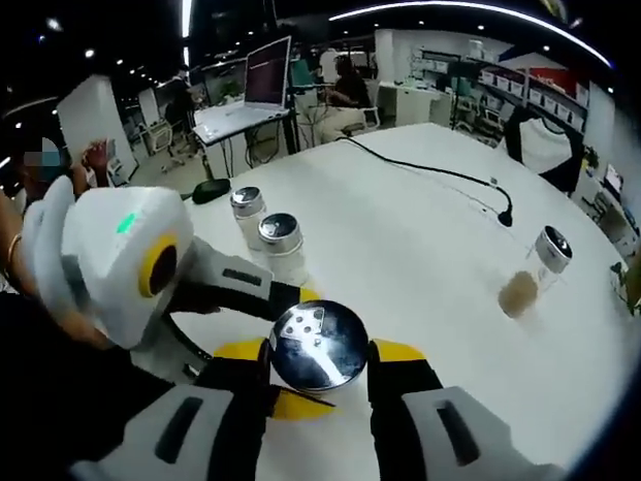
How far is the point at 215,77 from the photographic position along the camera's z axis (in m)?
3.226

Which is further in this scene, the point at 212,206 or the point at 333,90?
the point at 333,90

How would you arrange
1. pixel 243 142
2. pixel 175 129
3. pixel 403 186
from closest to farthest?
pixel 403 186 → pixel 243 142 → pixel 175 129

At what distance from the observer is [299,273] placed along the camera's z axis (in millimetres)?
261

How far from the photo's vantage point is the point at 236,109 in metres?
0.730

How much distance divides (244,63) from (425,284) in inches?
213.53

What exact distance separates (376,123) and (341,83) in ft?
1.902

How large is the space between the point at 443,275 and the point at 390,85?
373.9cm

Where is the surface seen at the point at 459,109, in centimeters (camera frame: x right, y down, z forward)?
(278.4, -261.1, 309.8)

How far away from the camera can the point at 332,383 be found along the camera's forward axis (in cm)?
9.4

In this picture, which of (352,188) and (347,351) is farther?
(352,188)

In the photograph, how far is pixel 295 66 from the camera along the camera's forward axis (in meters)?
1.343

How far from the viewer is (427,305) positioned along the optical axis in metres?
0.240

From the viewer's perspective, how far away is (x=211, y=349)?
214 mm

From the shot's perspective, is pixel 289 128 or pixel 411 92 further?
pixel 411 92

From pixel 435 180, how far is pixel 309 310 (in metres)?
0.471

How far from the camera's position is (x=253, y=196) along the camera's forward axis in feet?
0.910

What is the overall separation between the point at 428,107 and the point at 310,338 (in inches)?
146.50

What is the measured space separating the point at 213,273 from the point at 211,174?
2.525m

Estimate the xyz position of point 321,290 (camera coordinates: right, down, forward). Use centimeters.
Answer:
(0.1, 6.3, 27.1)

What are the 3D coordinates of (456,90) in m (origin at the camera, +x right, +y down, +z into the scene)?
(2.116, -2.332, 2.268)

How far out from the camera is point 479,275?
0.259 m

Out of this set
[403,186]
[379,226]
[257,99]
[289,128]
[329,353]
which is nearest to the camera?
[329,353]
